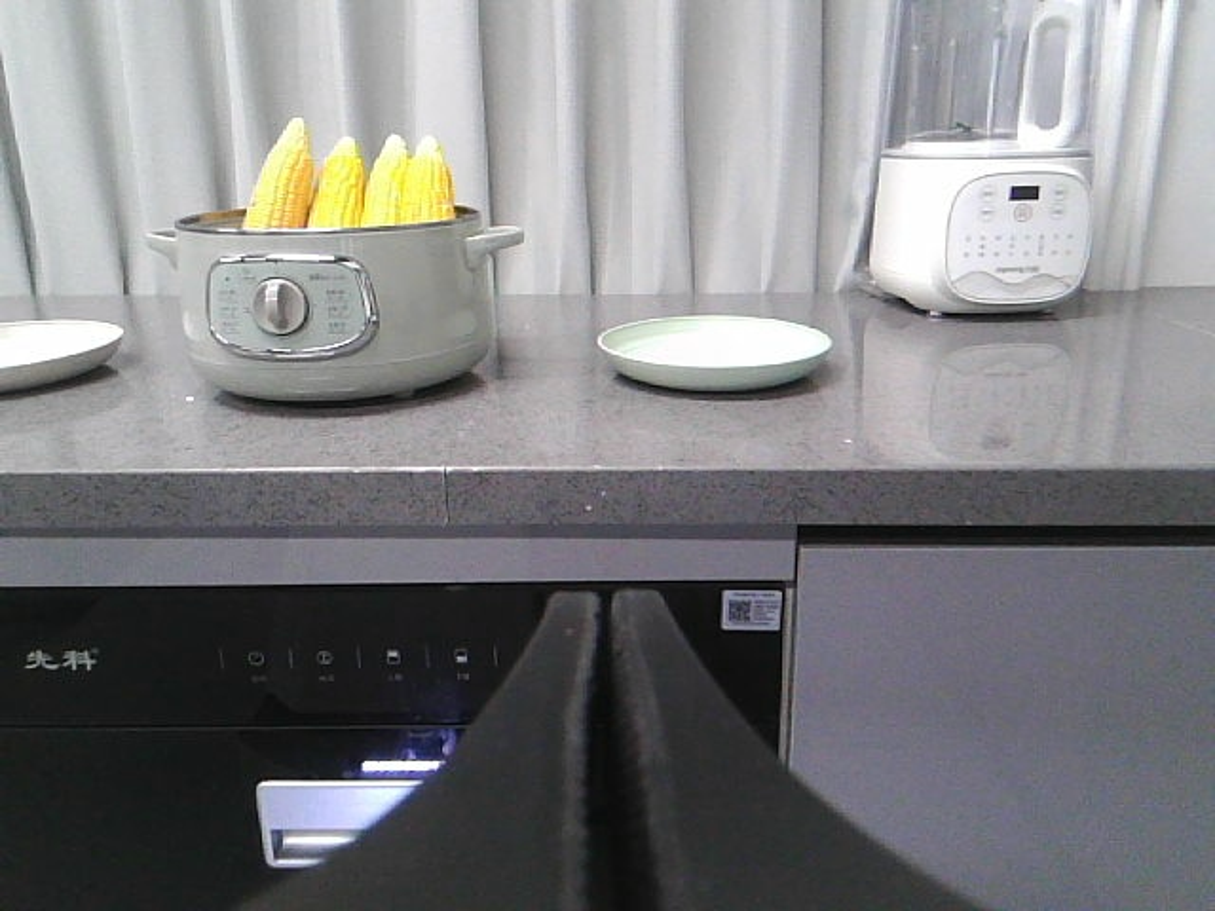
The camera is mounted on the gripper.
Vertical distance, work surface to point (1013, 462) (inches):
0.0
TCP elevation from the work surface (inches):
5.7
